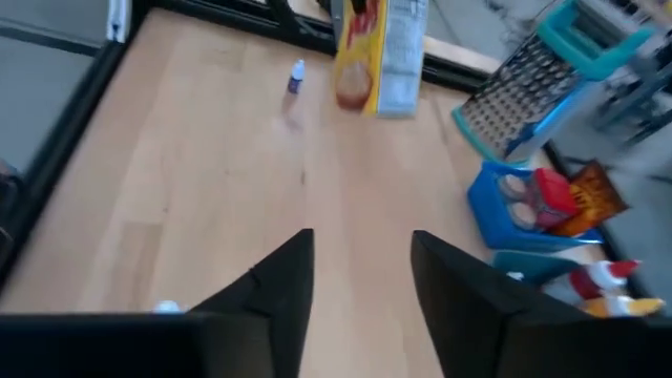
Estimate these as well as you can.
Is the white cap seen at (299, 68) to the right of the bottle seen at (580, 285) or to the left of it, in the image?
left

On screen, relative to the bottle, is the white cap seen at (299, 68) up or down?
up

